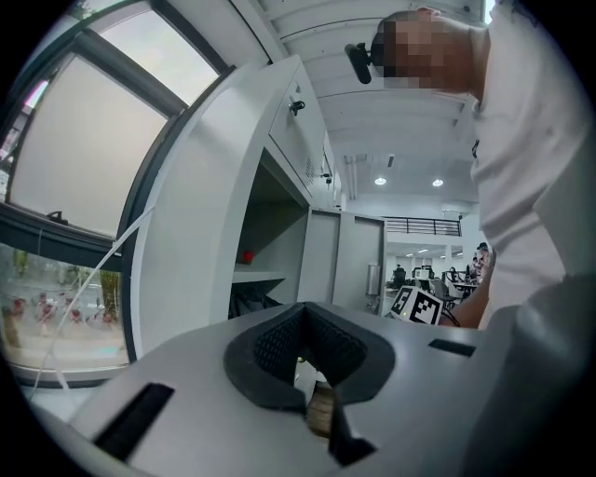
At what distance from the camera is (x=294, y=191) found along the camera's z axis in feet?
1.179

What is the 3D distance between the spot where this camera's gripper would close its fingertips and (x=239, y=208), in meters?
0.144

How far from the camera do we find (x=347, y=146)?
159.1 centimetres

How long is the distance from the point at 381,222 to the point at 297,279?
33.3cm

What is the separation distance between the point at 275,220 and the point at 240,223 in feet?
1.046

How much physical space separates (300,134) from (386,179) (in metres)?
6.612

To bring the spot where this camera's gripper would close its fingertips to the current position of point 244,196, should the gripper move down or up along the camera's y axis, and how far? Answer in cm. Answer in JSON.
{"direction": "up", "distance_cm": 11.0}

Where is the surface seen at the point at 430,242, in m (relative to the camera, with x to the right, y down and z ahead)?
(6.230, 0.293, 5.247)

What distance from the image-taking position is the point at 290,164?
0.303m

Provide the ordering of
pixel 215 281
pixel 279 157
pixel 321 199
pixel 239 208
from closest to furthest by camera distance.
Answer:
pixel 215 281
pixel 239 208
pixel 279 157
pixel 321 199

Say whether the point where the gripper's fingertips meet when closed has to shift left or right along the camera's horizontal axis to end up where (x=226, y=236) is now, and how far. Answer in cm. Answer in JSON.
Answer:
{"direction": "left", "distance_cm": 9.8}

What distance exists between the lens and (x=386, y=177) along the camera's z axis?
5.216 metres

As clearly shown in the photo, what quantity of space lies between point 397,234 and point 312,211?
23.902ft

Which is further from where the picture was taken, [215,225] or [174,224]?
[174,224]

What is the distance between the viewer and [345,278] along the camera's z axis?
0.402 m

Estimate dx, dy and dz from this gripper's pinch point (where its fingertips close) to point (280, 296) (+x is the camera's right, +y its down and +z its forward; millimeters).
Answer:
(-68, 141, 321)

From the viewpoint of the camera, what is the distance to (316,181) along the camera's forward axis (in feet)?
1.598

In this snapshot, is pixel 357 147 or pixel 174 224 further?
pixel 357 147

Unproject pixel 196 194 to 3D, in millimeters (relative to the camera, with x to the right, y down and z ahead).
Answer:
(-170, -70, 196)

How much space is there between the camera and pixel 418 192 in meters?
5.215

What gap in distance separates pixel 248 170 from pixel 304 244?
0.297 meters

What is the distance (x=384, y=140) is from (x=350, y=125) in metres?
0.481

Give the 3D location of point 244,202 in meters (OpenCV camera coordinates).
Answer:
(-0.077, -0.047, 0.186)

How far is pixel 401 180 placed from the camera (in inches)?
198.03

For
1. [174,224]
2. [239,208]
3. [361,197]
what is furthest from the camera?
[361,197]

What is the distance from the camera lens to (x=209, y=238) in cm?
16.0

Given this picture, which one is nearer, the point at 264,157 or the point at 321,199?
the point at 264,157
